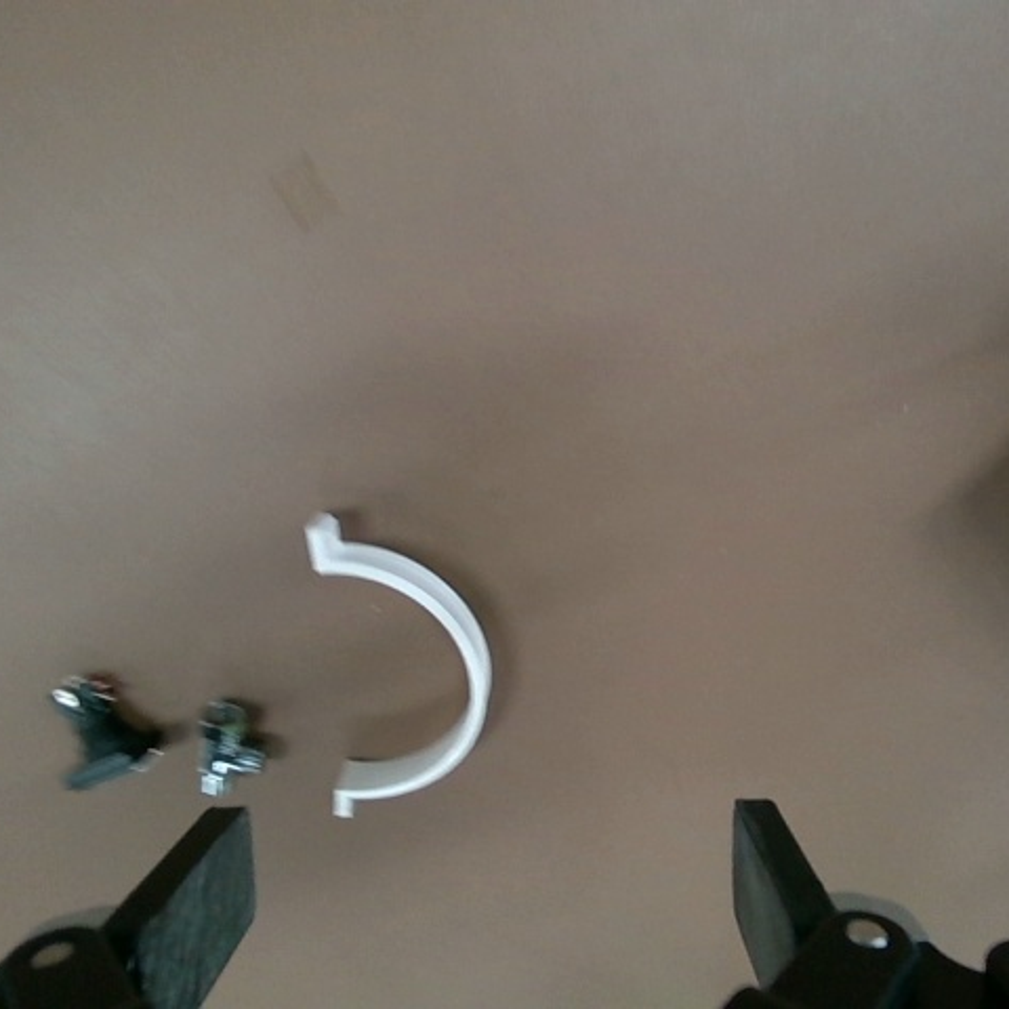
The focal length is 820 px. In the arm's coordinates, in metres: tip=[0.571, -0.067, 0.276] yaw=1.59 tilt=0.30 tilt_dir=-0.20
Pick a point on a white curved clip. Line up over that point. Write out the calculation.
White curved clip: at (366, 778)
Where the gripper would land: (563, 430)
Error right in the picture ≈ -0.125 m
Error up in the picture ≈ -0.220 m
Picture right, in the arm's axes = (cos(yaw), sin(yaw)) = (cos(1.59), sin(1.59)) = (-0.019, 1.000)
Picture up, in the arm's axes = (-sin(yaw), cos(yaw)) = (-1.000, -0.019)
Move = error right · picture right + error up · picture up = -0.125 · (-0.019, 1.000) + (-0.220) · (-1.000, -0.019) = (0.222, -0.121) m
New position = tip + move = (0.571, -0.067) + (0.222, -0.121) = (0.793, -0.188) m
Length of the move = √(0.222² + (-0.121)²) = 0.253 m
Lined up already (within 0.02 m)? 0.253 ≥ 0.02, so no
